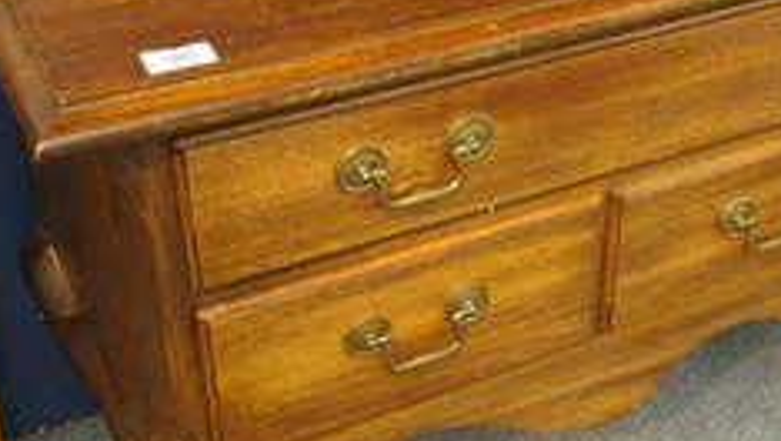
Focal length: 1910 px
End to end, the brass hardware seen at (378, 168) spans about 0.12 meters.
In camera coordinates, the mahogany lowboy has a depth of 1.47 meters.
